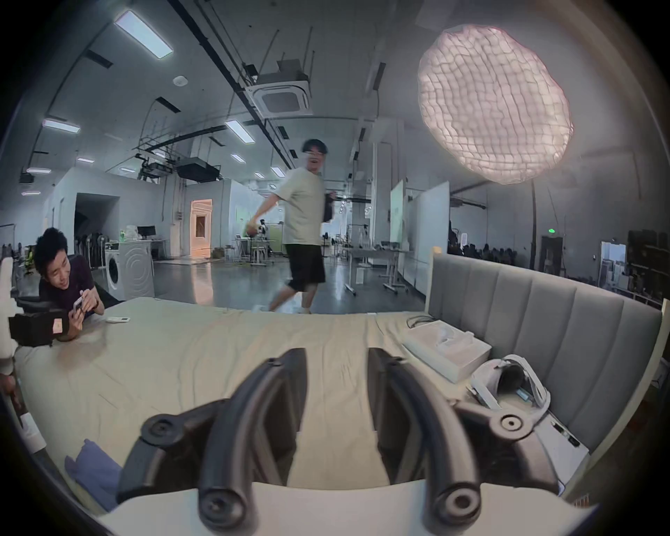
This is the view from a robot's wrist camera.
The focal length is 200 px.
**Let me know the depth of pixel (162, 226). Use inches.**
Roughly 217.8 in.

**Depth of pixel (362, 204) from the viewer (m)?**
Roughly 7.034 m.

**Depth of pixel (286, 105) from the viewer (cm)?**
Roughly 272.0 cm.

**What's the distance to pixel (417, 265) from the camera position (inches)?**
Roughly 140.3 in.

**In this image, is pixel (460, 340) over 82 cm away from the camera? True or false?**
False.

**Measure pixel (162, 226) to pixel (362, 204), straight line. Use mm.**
Roughly 7653 mm.

